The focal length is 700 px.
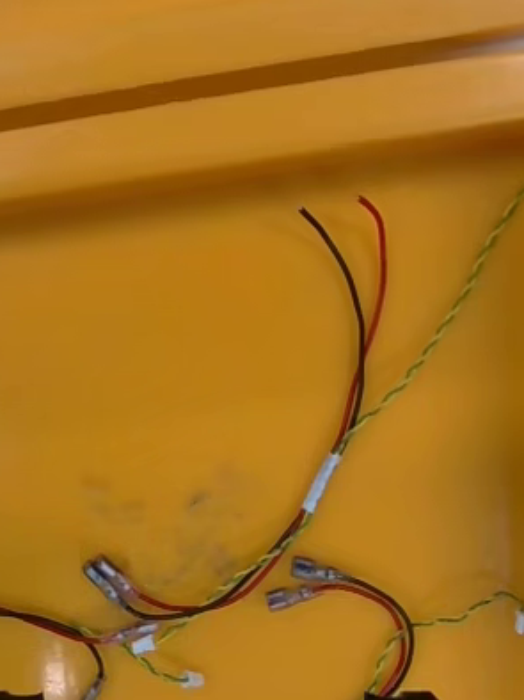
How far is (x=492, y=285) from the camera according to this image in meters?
0.241

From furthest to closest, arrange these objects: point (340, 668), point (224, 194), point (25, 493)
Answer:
point (340, 668) → point (25, 493) → point (224, 194)

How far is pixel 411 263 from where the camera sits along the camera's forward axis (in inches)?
9.35

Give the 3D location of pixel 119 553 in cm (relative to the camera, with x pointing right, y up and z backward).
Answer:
(-5.3, -7.6, -25.7)

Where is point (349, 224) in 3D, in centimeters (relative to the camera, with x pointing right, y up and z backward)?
(2.8, 4.1, -23.3)

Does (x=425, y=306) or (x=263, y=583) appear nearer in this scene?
(x=425, y=306)

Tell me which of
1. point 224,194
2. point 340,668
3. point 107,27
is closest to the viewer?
point 107,27

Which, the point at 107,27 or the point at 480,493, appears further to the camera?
the point at 480,493

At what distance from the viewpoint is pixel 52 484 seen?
0.817 feet

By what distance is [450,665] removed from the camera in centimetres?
27.8

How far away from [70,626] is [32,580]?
0.079 ft

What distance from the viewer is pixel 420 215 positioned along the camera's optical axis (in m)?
0.234

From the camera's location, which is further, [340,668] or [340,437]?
[340,668]

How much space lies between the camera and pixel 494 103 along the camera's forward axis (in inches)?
6.46

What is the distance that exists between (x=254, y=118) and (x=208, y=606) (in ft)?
0.592

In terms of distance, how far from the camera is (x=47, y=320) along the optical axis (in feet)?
0.770

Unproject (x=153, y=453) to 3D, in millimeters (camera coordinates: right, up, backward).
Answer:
(-39, -37, -248)

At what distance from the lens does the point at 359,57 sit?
0.161m

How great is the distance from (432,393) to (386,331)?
2.8 centimetres

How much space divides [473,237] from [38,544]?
0.188 meters

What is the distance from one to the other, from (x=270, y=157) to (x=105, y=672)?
0.211 meters

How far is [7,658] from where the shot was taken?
0.870 ft

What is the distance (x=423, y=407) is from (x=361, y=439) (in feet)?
0.080
